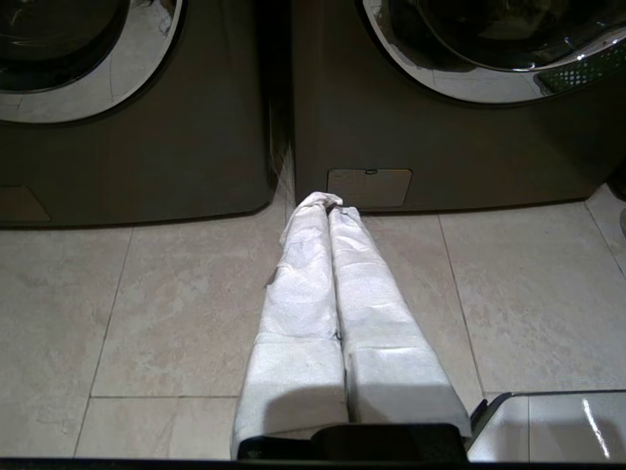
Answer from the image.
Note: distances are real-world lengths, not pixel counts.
[INFO] Euclidean distance point (535, 51) to point (198, 239): 0.695 meters
[INFO] depth to point (535, 51): 0.646 meters
[INFO] farther from viewpoint point (194, 96) vs point (198, 239): Point (198, 239)
[INFO] range to point (376, 194): 0.874 meters
[INFO] distance between point (64, 333) and point (212, 299): 0.285 meters
[INFO] point (212, 299) depth (from camera): 0.815 meters
[INFO] point (297, 98) observed depth: 0.708 meters
[INFO] range to point (64, 333): 0.764 meters
